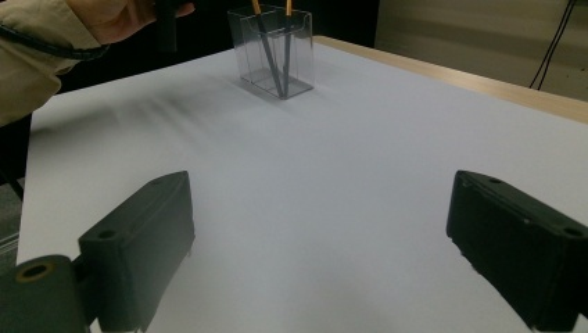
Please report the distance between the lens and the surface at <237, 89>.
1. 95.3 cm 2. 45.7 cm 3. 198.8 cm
2. 45.7 cm
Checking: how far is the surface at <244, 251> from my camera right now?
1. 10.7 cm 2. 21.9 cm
2. 21.9 cm
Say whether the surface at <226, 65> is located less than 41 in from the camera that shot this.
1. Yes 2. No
1. Yes
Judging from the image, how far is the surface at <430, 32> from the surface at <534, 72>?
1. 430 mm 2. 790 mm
1. 430 mm
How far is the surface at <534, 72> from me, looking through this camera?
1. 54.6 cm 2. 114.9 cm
2. 114.9 cm
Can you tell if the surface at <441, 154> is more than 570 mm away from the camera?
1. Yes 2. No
2. No
